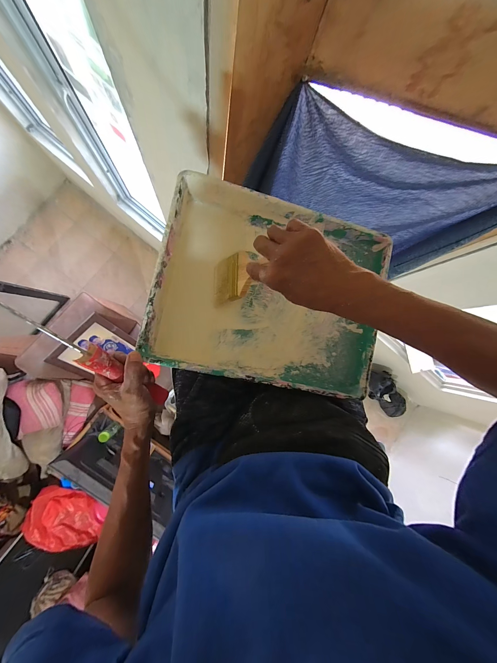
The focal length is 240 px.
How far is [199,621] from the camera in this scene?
0.557ft

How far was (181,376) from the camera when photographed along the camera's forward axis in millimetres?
414

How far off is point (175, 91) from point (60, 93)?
2.427 ft

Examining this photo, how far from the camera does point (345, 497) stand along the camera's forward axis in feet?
0.912

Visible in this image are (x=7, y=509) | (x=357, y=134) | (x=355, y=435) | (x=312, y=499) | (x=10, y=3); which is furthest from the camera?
(x=7, y=509)

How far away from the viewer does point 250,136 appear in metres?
0.493

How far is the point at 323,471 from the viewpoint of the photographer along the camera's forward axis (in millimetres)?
289

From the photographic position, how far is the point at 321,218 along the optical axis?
1.226 feet

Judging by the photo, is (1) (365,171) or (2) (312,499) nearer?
(2) (312,499)

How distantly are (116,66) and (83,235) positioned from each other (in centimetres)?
170.1

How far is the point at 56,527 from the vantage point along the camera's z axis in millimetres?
1340

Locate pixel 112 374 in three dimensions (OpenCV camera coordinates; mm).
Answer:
(-185, 58, 322)

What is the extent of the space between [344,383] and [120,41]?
732mm

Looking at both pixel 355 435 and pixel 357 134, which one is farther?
pixel 357 134

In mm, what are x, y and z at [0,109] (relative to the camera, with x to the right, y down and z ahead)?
(-1377, -1234, 1315)

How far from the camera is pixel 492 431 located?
23.4cm

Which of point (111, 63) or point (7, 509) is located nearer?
point (111, 63)

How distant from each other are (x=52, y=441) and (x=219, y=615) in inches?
68.29

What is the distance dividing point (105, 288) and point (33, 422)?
1032mm

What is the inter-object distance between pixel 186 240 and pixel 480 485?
18.46 inches

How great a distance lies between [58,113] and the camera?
91.0 cm

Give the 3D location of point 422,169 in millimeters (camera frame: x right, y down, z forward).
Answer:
(369, -344, 502)

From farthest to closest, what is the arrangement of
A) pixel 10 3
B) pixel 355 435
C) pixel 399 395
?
1. pixel 399 395
2. pixel 10 3
3. pixel 355 435
